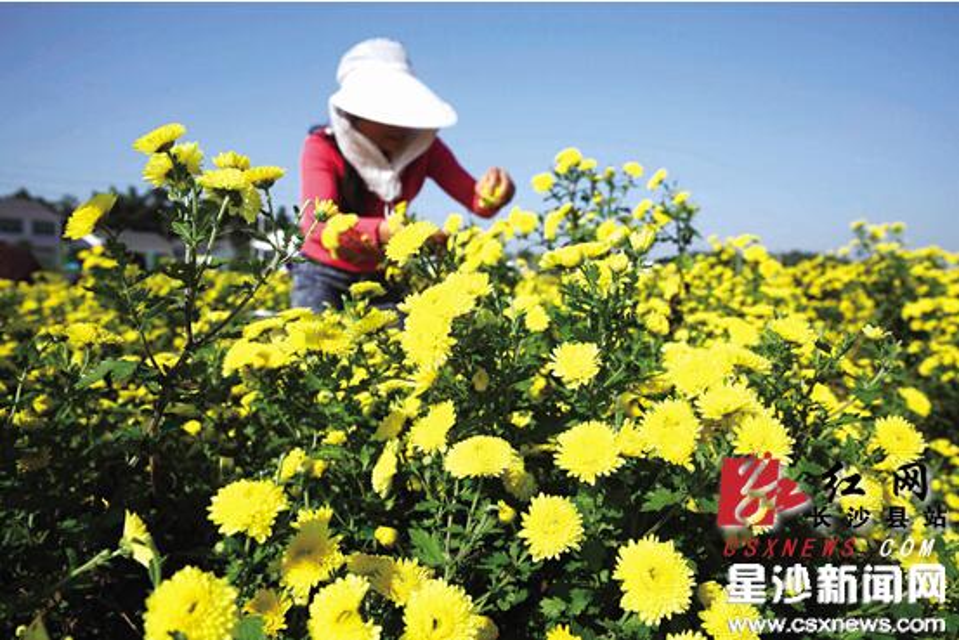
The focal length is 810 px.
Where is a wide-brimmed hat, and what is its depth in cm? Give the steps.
Pixel: (387, 87)
Endpoints: (340, 61), (453, 124)
Size in the image = sqrt((453 - 340)^2 + (124 - 61)^2) = 129 px
Physical size: about 31.2 cm
Distance = focal length * physical size / size in the image = 810 * 31.2 / 129 = 195.9 cm
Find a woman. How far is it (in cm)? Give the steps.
Pixel: (378, 167)
Endpoints: (316, 309), (406, 56)
Size in the image = sqrt((406 - 316)^2 + (309 - 56)^2) = 269 px
Physical size: about 68.6 cm
Distance = focal length * physical size / size in the image = 810 * 68.6 / 269 = 206.6 cm
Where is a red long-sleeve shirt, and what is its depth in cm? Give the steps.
Pixel: (371, 208)
Endpoints: (302, 202), (474, 179)
Size in the image = sqrt((474 - 302)^2 + (202 - 179)^2) = 174 px
Physical size: about 44.8 cm
Distance = focal length * physical size / size in the image = 810 * 44.8 / 174 = 208.6 cm
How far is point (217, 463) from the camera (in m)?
1.473
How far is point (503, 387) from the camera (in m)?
1.225
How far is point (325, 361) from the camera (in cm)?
126.7
